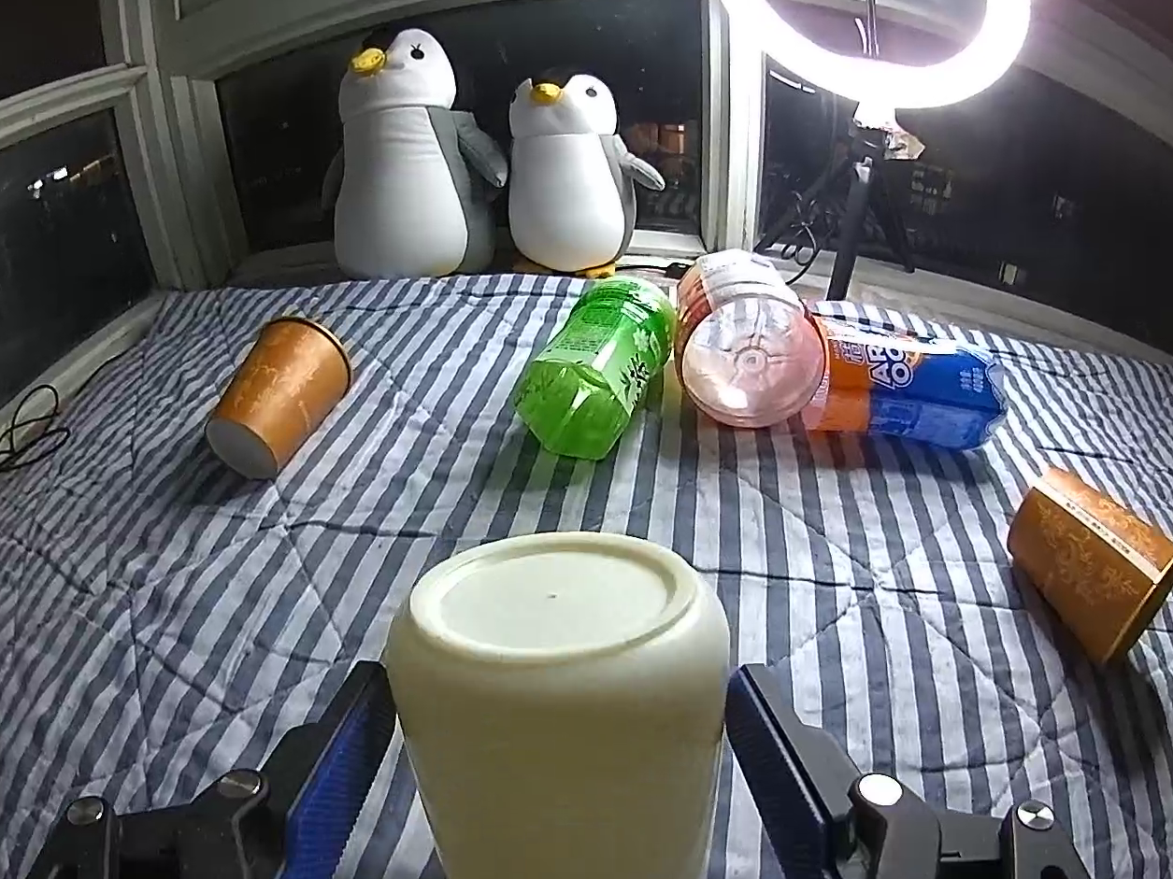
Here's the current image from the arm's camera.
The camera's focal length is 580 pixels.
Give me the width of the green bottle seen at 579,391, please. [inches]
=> Around 2.2 in, I'd say.
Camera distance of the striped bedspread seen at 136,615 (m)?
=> About 0.244 m.
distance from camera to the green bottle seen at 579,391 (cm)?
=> Maybe 28.3 cm.
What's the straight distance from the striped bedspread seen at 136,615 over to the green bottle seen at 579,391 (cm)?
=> It comes to 26.4 cm.
